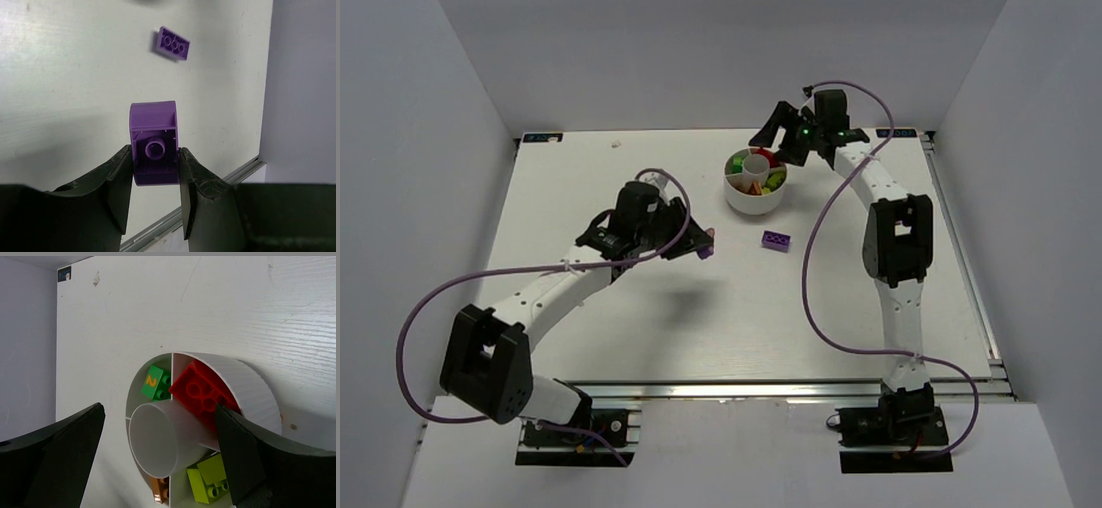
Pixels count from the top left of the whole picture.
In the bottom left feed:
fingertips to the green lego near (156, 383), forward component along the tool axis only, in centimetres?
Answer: Along where the gripper points, the separation between its tips and the green lego near (156, 383) is 4 cm.
